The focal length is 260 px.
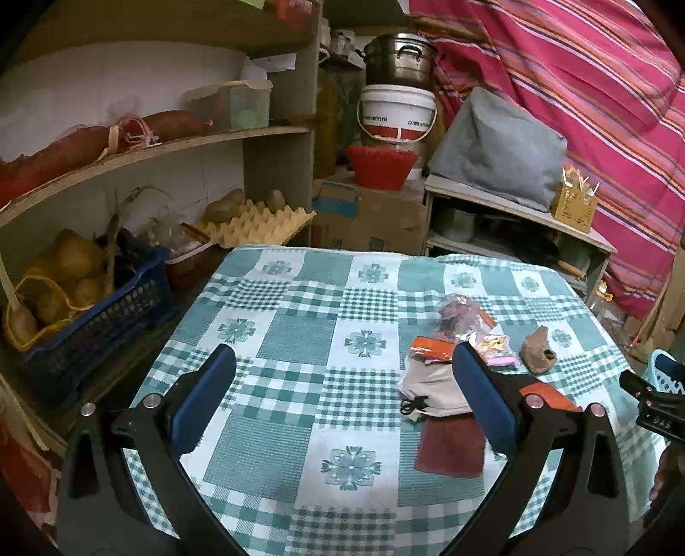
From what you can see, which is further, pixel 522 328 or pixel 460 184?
pixel 460 184

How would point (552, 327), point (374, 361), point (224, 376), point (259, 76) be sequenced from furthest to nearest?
1. point (259, 76)
2. point (552, 327)
3. point (374, 361)
4. point (224, 376)

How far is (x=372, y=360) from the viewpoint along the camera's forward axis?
0.912 feet

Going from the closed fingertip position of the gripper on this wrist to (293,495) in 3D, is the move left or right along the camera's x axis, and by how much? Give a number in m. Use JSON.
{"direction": "left", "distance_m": 0.038}

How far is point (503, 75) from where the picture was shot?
0.718m

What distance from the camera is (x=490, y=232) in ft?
3.206

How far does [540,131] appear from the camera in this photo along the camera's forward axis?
1.939 feet

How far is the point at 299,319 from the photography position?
32.8 cm

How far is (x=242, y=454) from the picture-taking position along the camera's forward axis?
6.83 inches

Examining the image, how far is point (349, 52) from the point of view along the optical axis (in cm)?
83.1

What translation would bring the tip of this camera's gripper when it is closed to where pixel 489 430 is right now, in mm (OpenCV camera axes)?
(50, 18, -64)

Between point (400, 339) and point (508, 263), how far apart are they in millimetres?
324

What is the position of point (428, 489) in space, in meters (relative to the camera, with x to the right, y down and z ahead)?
(0.070, 0.177, 0.152)

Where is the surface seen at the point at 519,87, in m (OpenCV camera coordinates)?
(0.746, -0.783, 0.714)

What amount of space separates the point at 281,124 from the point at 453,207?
0.633 m

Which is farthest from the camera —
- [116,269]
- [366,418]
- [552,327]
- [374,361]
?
[116,269]

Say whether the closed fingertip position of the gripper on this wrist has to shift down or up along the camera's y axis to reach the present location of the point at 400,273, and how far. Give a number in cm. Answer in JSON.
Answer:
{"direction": "up", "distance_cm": 3.4}

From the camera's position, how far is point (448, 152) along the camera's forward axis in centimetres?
86.3

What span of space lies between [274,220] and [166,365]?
54.4cm

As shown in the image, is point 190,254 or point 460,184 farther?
point 460,184

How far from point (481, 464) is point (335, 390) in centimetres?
16.0

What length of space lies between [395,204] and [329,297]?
0.441m

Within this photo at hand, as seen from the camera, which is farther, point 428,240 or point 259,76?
point 428,240

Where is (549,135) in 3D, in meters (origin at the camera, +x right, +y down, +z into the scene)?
(0.685, -0.452, 0.581)

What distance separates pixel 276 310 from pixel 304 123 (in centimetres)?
56.0

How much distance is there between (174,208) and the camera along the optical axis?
1.940ft

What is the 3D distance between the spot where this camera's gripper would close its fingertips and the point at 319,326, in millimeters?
193
